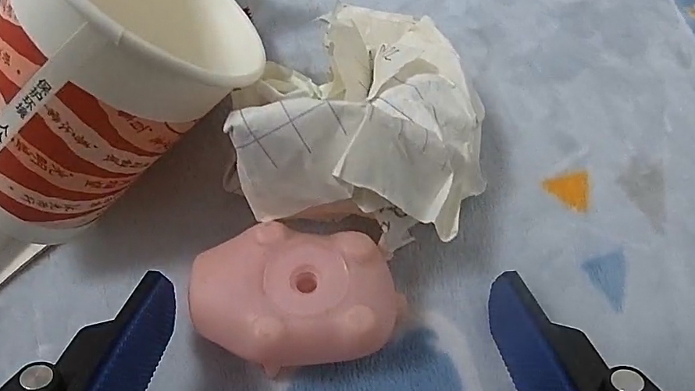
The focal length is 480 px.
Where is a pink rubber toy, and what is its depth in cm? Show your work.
Location: (281, 296)
Edge pixels: (190, 315), (390, 274)
Apparent span = sqrt((390 - 190)^2 + (315 - 274)^2) = 204 px
Actual span: about 4.6 cm
Depth = focal length * actual span / apparent span = 480 * 4.6 / 204 = 10.8 cm
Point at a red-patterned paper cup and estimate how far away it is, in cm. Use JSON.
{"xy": [116, 43], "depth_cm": 8.1}
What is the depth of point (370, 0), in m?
0.192
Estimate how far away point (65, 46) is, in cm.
8.1
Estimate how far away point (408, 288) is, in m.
0.125
